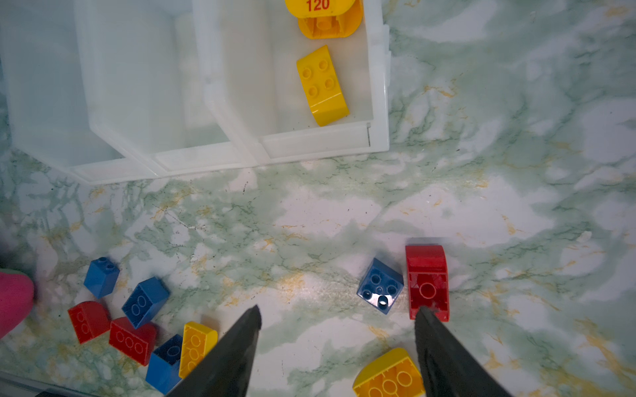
Input: Looking at this shot, are the fingertips on the left side of the small blue brick at column 383, row 282? Answer in JSON.
Output: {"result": true}
Input: Quick check: is the gripper on the right side of the yellow brick at column 316, row 72? Answer in JSON.
Output: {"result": true}
Input: Looking at the picture, is the yellow brick at column 316, row 72 down or up from the small blue brick at column 383, row 282? Just say which. Answer in JSON.
Output: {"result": "up"}
Input: Is the gripper's fingertip position short of the small blue brick at column 383, row 282 after moving 1.4 inches forward? Answer in JSON.
Output: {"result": true}
